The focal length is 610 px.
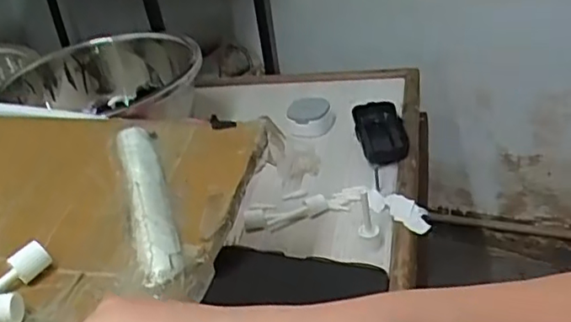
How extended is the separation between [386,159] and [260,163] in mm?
253

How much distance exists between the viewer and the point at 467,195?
165.9 centimetres

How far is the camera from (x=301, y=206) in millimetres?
636

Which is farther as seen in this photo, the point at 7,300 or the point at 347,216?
the point at 347,216

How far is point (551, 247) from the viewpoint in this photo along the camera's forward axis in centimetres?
157.0

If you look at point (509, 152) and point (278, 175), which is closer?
point (278, 175)

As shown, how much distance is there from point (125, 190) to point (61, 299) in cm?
9.4

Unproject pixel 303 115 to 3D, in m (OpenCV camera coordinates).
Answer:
(0.023, -0.059, 0.782)

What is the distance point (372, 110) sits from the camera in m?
0.770

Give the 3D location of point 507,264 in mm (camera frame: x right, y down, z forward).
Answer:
(588, 273, 1618)

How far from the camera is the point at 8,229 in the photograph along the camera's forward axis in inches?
16.98

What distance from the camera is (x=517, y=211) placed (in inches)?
62.31

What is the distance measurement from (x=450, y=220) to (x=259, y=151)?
4.440 feet

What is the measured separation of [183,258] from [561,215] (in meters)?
1.367

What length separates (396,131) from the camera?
0.732 meters

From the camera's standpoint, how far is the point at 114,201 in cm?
43.0

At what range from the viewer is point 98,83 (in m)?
0.802

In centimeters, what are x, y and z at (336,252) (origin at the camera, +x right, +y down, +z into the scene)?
(4.8, 8.6, 57.2)

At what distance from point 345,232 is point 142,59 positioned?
0.383 metres

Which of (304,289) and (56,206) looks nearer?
(56,206)

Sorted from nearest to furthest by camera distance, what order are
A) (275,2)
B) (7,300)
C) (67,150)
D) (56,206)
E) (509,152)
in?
(7,300) < (56,206) < (67,150) < (509,152) < (275,2)

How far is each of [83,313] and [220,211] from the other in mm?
109

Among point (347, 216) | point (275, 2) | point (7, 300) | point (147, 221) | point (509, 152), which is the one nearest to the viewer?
point (7, 300)
